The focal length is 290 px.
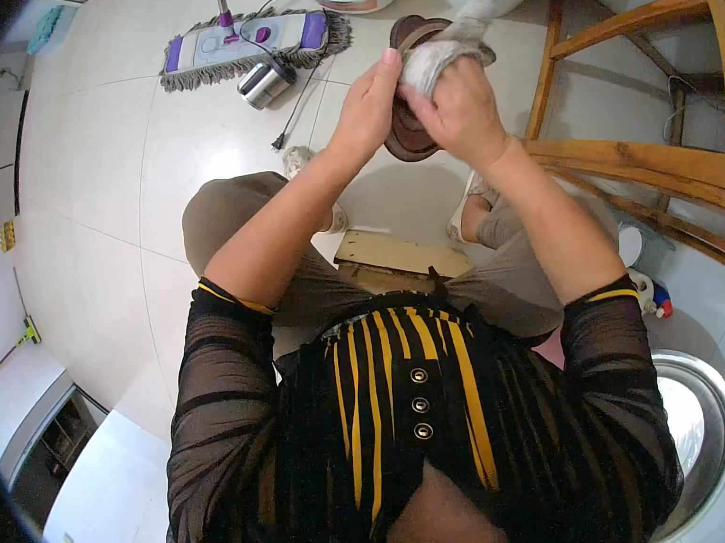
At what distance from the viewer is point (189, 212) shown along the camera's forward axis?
1.033 ft

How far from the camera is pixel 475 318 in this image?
15.70 inches

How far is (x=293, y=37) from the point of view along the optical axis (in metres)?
0.53

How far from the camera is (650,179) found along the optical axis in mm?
238

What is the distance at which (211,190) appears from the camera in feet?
1.04

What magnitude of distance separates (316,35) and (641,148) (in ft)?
2.36

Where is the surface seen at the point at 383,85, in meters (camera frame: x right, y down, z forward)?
(0.014, -0.159, 0.211)

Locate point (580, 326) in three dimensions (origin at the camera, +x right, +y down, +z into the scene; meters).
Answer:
(0.223, 0.059, 0.235)

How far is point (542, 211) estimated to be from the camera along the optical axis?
0.24 metres

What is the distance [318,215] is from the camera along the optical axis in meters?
0.26

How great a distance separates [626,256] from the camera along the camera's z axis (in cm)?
61.6

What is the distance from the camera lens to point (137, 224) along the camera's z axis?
76.7cm

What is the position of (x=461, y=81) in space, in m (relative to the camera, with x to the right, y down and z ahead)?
(0.083, -0.167, 0.204)
